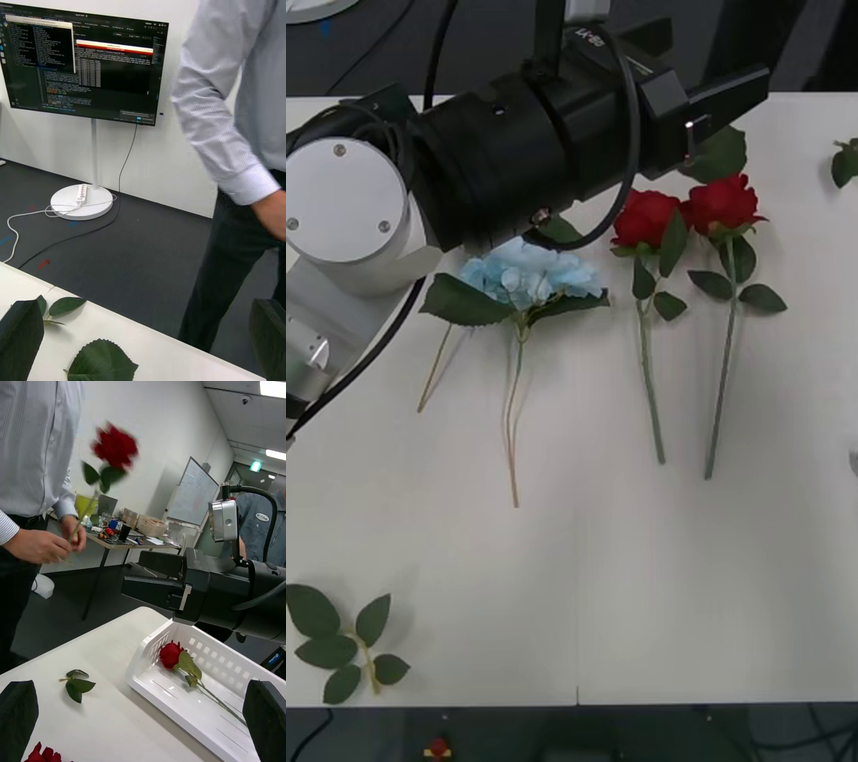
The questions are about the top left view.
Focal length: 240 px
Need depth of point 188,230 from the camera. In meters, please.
about 1.88 m
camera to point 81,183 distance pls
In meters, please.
about 2.37 m
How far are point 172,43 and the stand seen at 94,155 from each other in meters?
about 1.05 m
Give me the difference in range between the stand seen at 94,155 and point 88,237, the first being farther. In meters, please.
about 0.34 m
